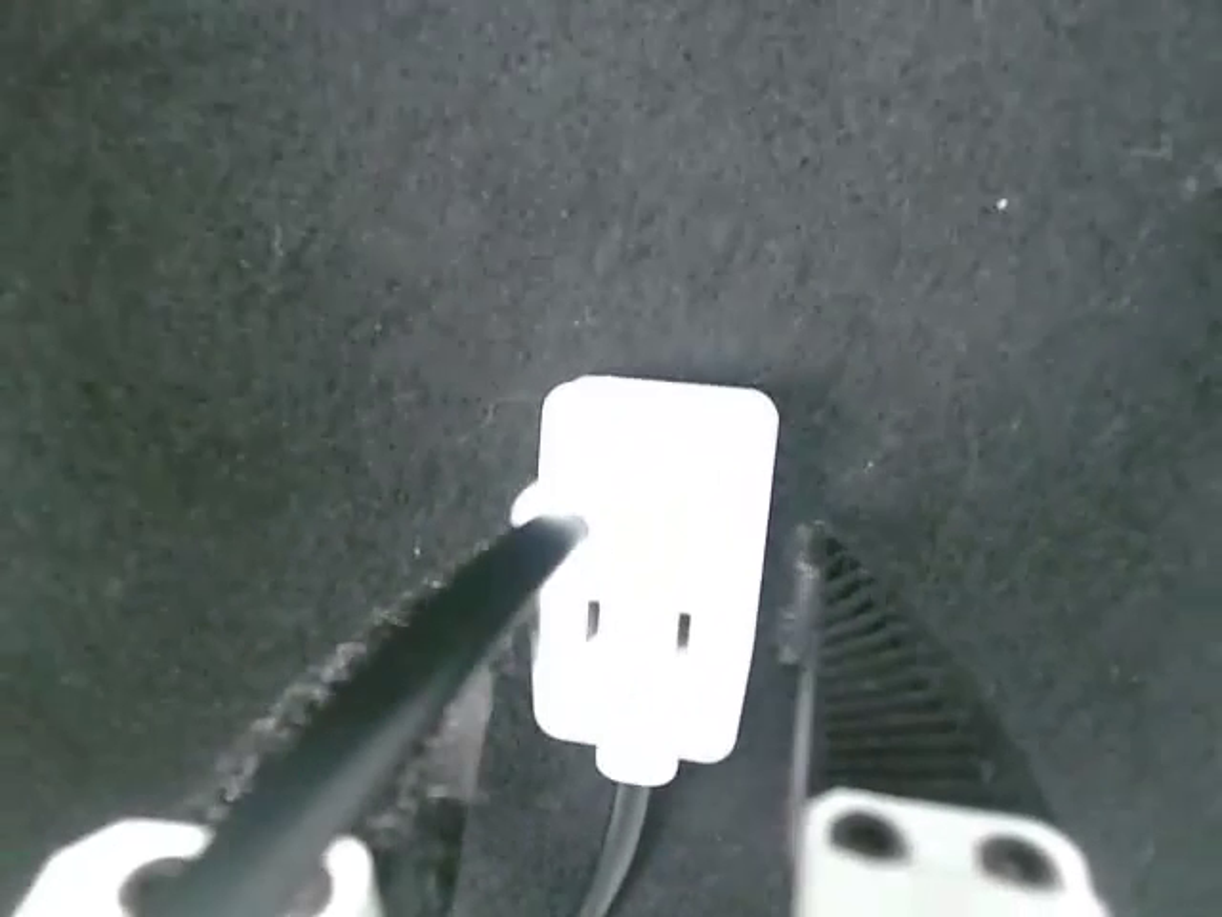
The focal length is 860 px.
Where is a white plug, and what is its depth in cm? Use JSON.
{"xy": [663, 463], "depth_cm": 11.3}
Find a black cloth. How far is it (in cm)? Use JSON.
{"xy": [316, 237], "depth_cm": 12.5}
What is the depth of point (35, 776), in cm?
14.3
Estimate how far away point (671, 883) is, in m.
0.144
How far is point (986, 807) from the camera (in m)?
0.081
